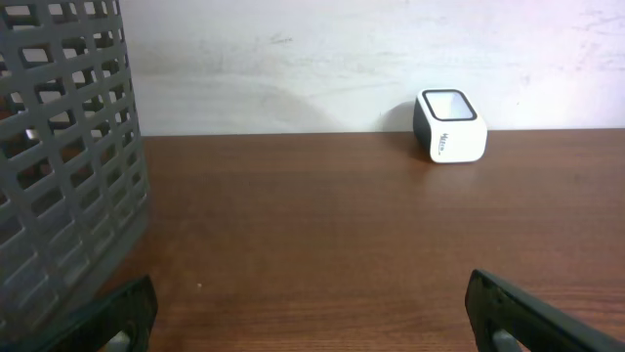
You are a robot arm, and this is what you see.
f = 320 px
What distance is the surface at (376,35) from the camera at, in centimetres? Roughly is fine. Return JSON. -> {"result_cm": 54}
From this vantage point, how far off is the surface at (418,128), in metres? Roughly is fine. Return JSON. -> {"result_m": 0.57}
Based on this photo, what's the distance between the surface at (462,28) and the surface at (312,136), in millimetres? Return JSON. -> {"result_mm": 321}
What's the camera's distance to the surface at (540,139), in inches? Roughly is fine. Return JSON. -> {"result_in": 23}
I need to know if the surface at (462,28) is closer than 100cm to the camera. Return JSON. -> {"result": true}
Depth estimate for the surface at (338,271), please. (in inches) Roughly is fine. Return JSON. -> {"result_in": 13}
